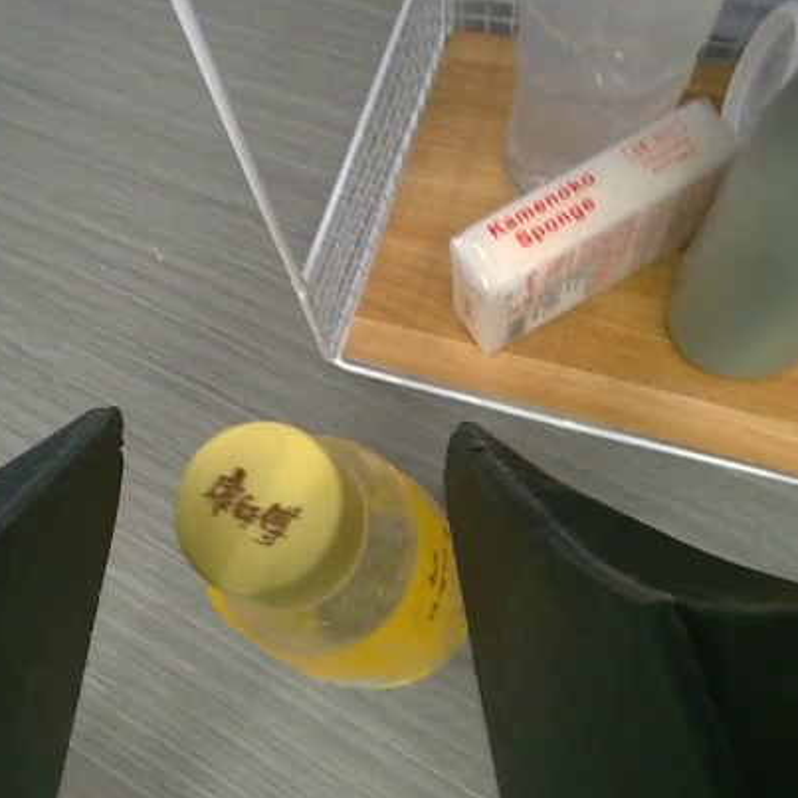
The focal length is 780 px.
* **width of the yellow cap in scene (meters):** 0.032
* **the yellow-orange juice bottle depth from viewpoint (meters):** 0.123
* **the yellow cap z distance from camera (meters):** 0.125
